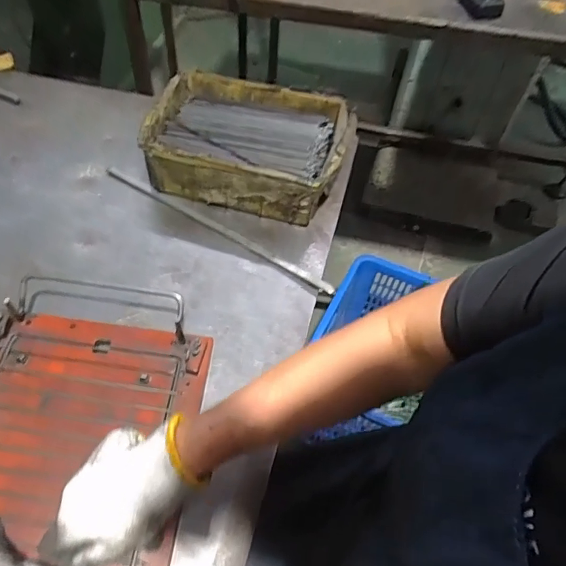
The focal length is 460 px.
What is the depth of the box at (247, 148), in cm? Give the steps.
Opposite edges: (143, 120), (341, 167)
Real size: about 27.8 cm
Apparent size = sqrt((341 - 143)^2 + (167 - 120)^2) = 204 px
Depth = focal length * real size / apparent size = 460 * 27.8 / 204 = 62.7 cm
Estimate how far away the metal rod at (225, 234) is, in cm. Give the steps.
Opposite edges: (108, 168), (332, 295)
Real size: about 33.7 cm
Apparent size = sqrt((332 - 108)^2 + (295 - 168)^2) = 257 px
Depth = focal length * real size / apparent size = 460 * 33.7 / 257 = 60.3 cm
